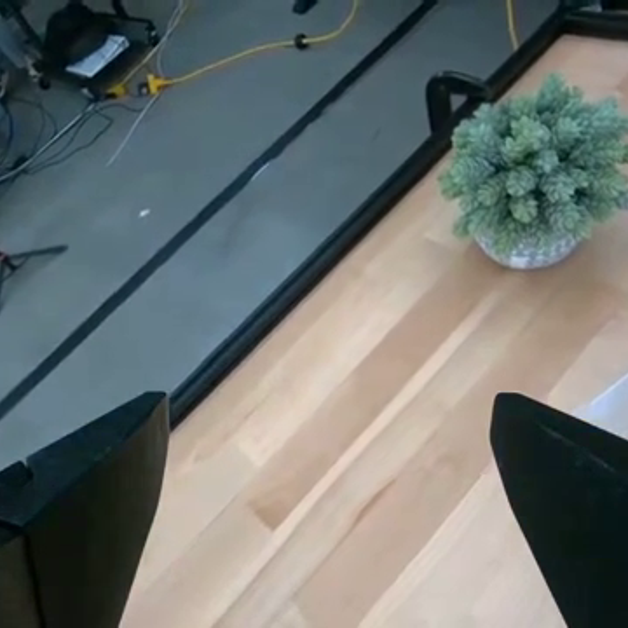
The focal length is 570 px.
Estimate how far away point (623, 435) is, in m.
0.404
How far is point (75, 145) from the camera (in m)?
2.852
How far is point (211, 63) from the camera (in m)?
2.875
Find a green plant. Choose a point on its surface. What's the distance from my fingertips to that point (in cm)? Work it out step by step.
Where the fingertips would meet: pixel (312, 417), depth: about 11.0 cm
Green plant: pixel (536, 180), depth: about 42.6 cm
Forward = object depth - fingertip depth = 42.6 - 11.0 = 31.6 cm
Right of the fingertips: about 20.0 cm
Down from the fingertips: about -12.4 cm
Total distance = sqrt(forward^2 + right^2 + down^2) = sqrt(31.6^2 + 20.0^2 + (-12.4)^2) = 39.4 cm
